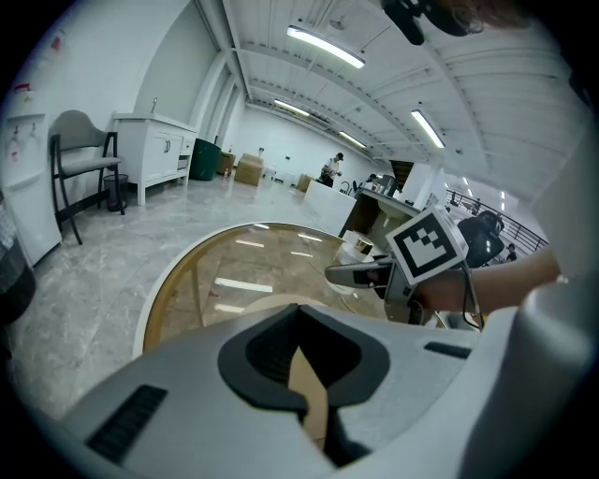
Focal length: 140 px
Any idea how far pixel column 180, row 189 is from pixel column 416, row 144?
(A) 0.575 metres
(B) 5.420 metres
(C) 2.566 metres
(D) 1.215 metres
(B) 5.420 metres
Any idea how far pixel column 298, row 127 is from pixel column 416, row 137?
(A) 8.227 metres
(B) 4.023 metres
(B) 4.023 metres
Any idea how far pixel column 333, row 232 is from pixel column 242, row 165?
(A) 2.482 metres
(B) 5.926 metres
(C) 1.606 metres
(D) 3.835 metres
(A) 2.482 metres
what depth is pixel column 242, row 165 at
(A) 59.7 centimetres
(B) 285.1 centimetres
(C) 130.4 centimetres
(B) 285.1 centimetres
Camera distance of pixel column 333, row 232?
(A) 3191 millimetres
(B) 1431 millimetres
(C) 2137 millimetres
(C) 2137 millimetres
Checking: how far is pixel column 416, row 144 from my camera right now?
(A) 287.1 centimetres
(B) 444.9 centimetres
(A) 287.1 centimetres
